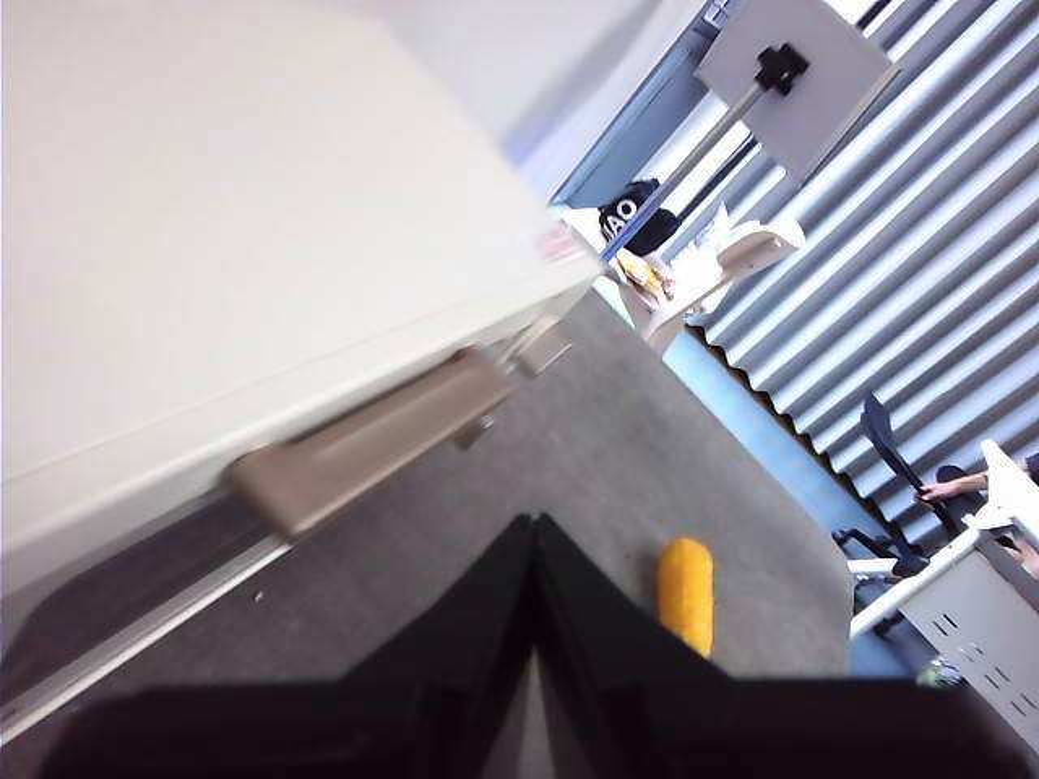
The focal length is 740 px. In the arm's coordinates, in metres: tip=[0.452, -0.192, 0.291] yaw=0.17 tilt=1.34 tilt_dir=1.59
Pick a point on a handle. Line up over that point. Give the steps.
Handle: pixel (374, 447)
Going straight down, the gripper lands at: (359, 741)
Offset right in the image ~ -0.012 m (as if seen from straight overhead; perspective puts the point's pixel right of the landing spot)
Offset up in the image ~ 0.095 m
Image right, in the arm's axes = (cos(yaw), sin(yaw)) = (cos(0.17), sin(0.17)) = (0.986, 0.169)
Image up, in the arm's axes = (-sin(yaw), cos(yaw)) = (-0.169, 0.986)
Move = offset right * image right + offset up * image up = -0.012 * (0.986, 0.169) + 0.095 * (-0.169, 0.986) = (-0.028, 0.092) m
Target = tip + move = (0.452, -0.192) + (-0.028, 0.092) = (0.424, -0.100) m
Distance to move = sqrt((-0.028)**2 + 0.092**2) = 0.096 m
Lined up before moving (within 0.02 m)? 0.096 >= 0.02, so no
